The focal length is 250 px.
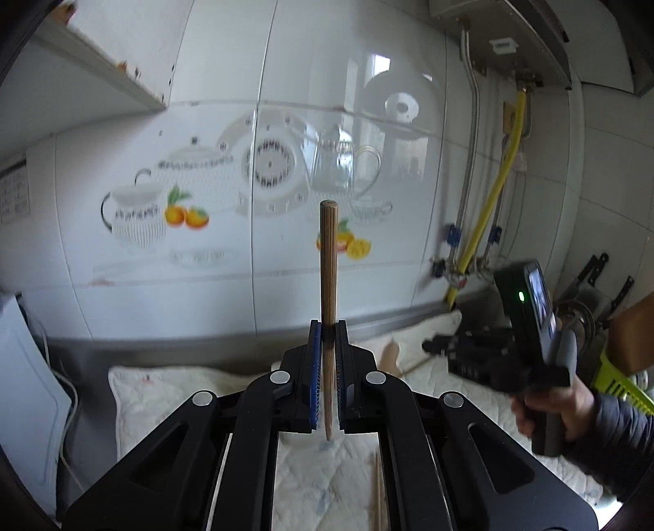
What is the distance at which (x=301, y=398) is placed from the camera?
0.231 feet

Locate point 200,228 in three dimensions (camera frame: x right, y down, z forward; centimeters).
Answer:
(-17.7, -4.8, 31.2)

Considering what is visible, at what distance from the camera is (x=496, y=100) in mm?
408

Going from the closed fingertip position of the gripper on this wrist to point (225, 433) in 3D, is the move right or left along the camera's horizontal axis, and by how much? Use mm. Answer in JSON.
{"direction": "left", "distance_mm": 32}

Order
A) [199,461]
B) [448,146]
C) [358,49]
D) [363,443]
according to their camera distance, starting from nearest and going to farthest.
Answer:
[199,461] → [358,49] → [363,443] → [448,146]

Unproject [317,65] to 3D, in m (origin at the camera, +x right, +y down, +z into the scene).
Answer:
(-0.017, -0.284, 0.277)

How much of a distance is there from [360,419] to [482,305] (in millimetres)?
718

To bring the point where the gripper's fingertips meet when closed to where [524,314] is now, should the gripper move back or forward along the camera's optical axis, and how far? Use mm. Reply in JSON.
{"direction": "forward", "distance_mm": 21}

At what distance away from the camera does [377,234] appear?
426 millimetres

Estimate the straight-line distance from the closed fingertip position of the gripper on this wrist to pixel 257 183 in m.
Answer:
0.257

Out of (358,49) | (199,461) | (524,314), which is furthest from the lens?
(358,49)

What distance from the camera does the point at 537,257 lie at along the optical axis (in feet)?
1.614

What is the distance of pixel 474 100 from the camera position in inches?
12.80

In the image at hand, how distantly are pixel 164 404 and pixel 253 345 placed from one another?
0.214 metres

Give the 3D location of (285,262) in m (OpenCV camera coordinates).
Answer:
(-0.067, -0.002, 0.382)

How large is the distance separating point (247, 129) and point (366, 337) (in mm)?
415

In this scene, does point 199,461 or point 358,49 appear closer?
point 199,461

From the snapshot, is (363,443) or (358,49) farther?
(363,443)

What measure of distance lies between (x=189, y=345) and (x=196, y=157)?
288 mm

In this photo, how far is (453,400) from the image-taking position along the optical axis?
0.199 ft

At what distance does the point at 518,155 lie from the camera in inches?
17.71

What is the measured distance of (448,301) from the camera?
56.6 cm

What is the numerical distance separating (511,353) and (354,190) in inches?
12.19

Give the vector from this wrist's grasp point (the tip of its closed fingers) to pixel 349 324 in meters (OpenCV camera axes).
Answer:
(0.037, 0.079, 0.334)

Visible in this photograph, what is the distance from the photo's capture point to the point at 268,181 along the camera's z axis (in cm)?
32.5

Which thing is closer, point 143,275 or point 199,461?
point 199,461

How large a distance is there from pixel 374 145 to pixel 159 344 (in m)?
0.477
